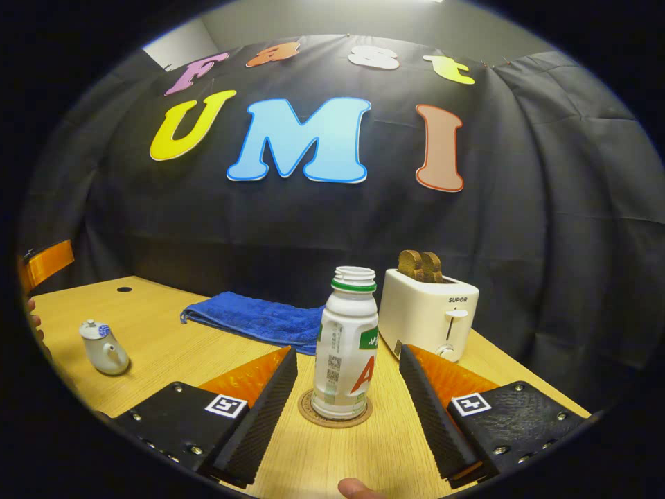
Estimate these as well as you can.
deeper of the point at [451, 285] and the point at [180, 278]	The point at [180, 278]
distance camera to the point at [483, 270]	51.0 cm
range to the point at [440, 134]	49.4 cm
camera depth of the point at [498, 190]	48.4 cm
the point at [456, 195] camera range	50.7 cm
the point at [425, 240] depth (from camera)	51.9 cm
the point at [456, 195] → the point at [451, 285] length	33.7 cm
